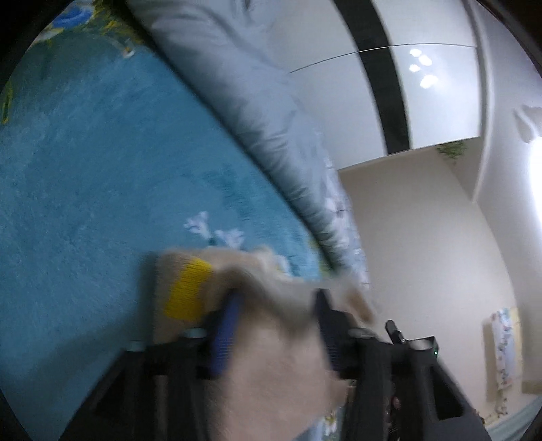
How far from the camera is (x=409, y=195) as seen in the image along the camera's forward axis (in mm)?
2472

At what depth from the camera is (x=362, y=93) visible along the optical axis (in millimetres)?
1234

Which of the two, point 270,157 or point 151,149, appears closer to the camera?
point 151,149

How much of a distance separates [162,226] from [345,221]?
53.6 cm

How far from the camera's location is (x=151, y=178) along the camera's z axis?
0.144 metres

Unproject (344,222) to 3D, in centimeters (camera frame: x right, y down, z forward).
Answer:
(20.5, -4.0, 58.0)

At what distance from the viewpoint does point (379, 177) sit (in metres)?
2.877

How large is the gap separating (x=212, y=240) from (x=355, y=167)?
356.2 cm

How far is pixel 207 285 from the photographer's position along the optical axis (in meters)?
0.127

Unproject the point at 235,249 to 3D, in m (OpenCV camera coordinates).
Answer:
(-0.044, 0.014, 0.233)

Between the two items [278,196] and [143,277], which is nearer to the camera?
[143,277]

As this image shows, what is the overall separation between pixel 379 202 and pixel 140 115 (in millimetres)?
3041

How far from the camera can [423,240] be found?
2076 mm

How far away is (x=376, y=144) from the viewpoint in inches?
63.99

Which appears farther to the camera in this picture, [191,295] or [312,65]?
[312,65]

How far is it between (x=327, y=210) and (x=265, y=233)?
0.223 m

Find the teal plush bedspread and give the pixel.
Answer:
(85, 204)

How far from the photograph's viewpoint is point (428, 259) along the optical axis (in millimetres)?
1934
